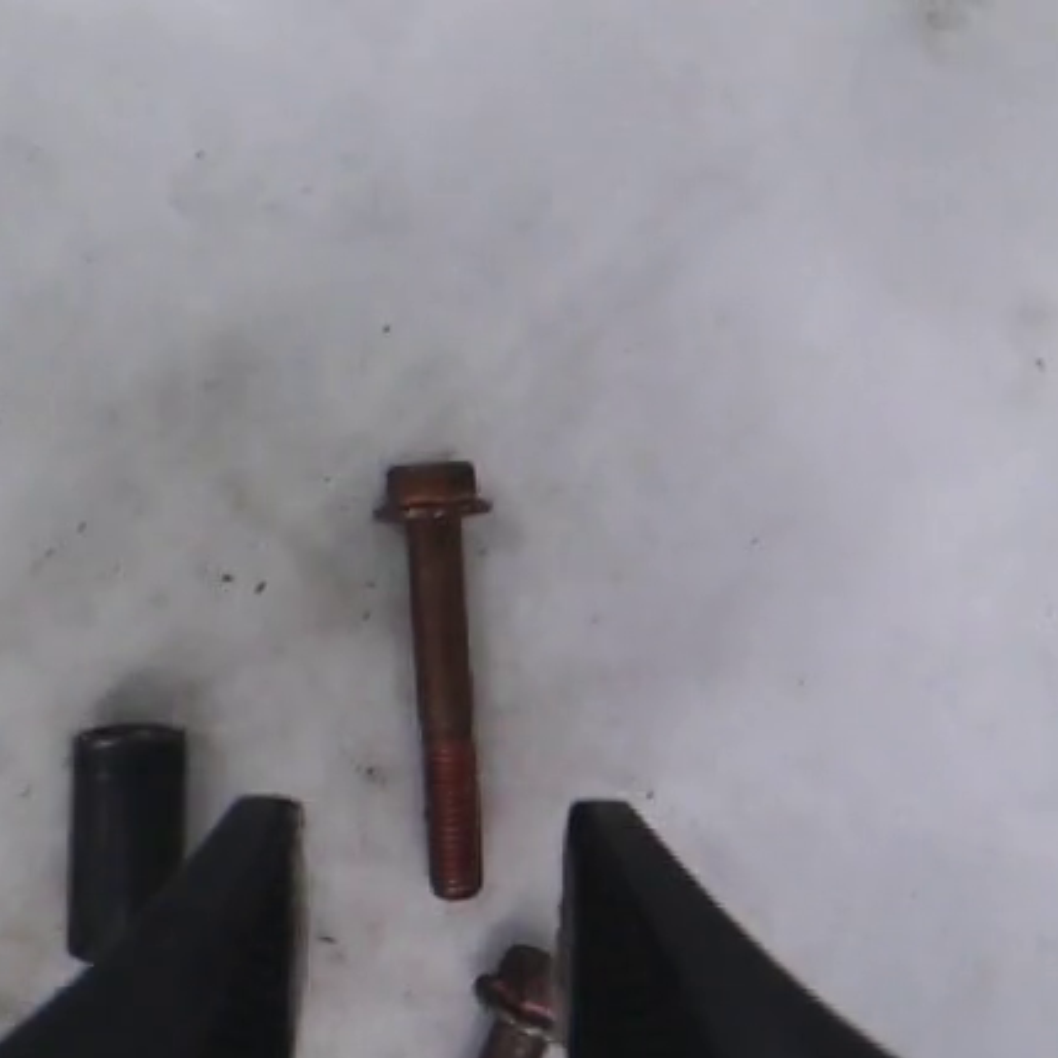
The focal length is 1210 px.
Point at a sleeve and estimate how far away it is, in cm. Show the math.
Location: (127, 837)
Endpoints: (70, 842), (183, 842)
Size in pixels = 183 - 70 = 113 px
Real size ≈ 1.7 cm
Distance = focal length × real size / size in pixels = 1210 × 1.7 / 113 = 18.2 cm
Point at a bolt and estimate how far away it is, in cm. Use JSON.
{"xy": [440, 679], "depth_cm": 19.9}
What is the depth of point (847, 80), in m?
0.228
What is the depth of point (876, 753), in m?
0.227
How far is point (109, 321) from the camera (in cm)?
19.6
